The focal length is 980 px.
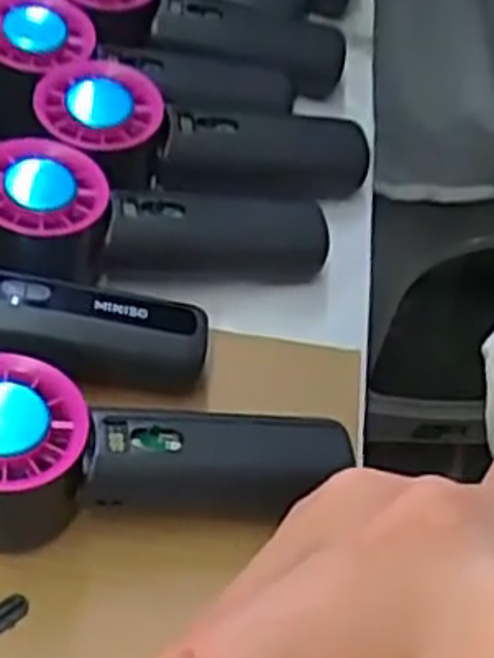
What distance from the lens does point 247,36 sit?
53.5 cm

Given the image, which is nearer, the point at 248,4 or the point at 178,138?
the point at 178,138

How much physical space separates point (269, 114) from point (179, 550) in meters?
0.223

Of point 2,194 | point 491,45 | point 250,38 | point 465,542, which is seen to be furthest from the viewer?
point 491,45

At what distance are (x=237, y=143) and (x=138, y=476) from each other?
18.9 cm

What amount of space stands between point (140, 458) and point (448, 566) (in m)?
0.223

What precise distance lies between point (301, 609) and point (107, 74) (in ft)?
1.193

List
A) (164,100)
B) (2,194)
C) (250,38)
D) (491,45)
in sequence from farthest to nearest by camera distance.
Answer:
(491,45) → (250,38) → (164,100) → (2,194)

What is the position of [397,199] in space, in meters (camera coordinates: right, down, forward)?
(0.128, -0.109, 0.901)

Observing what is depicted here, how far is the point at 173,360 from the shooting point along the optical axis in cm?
40.0

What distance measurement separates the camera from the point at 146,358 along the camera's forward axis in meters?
0.401

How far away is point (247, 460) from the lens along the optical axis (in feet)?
1.186

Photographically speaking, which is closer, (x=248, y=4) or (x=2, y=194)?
(x=2, y=194)

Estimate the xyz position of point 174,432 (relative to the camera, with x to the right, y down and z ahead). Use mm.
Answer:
(-27, 38, 360)

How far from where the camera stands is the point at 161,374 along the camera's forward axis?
405mm

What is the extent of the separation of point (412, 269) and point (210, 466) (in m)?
0.675

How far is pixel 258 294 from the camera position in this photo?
0.454m

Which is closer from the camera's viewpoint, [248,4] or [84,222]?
[84,222]

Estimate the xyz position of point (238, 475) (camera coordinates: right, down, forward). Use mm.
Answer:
(-3, 54, 360)

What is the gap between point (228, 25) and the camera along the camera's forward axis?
1.758 feet

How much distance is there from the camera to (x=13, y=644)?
34.4 centimetres

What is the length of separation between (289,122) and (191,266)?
0.094 m

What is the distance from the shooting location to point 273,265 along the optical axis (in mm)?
455
